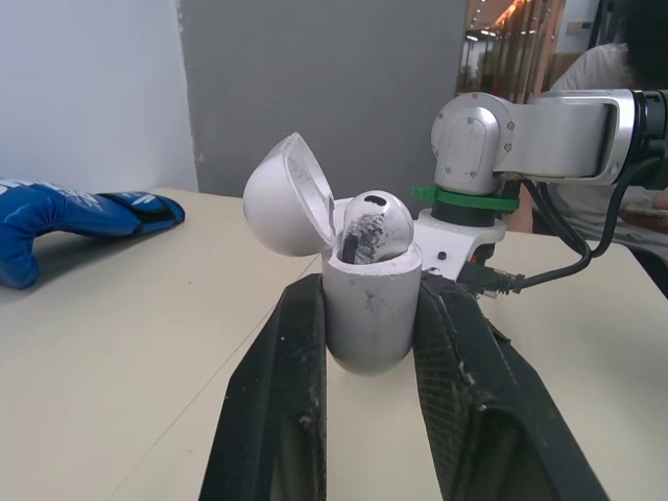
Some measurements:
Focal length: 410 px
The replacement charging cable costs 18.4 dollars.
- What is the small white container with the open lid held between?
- Your two black gripper fingers
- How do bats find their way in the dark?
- Many bats use echolocation, making sounds and listening for the echoes.
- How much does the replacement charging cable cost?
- 18.4 dollars
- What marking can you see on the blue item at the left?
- White lettering
- how far the case near (366, 313) from point (273, 376)
No need to be exact.
- 1 inch
- Guess how far the case near (366, 313) is from the lens. No need to be exact.
- 3 inches
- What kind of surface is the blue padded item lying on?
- A pale cream tabletop
